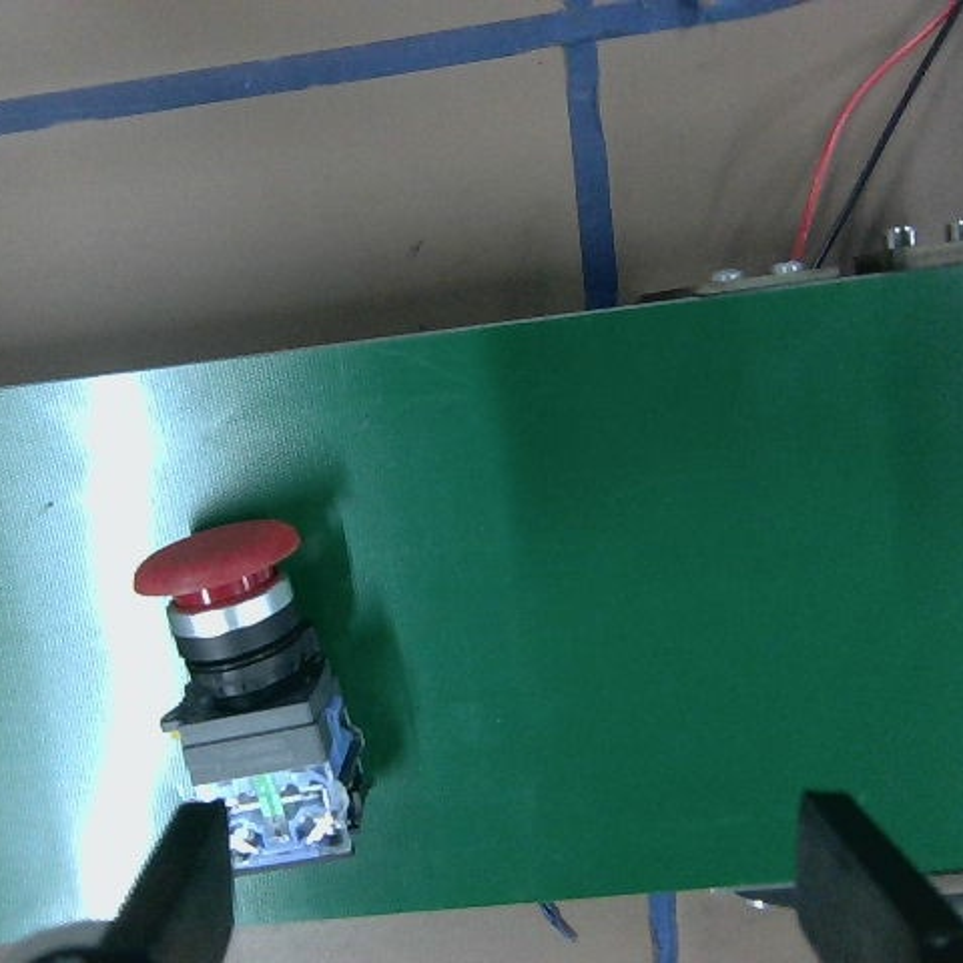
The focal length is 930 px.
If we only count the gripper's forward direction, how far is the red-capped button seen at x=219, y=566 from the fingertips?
0.057 m.

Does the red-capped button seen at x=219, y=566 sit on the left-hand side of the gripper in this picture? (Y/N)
Y

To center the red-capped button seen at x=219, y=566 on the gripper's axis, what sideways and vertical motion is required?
Left 0.062 m and up 0.032 m.

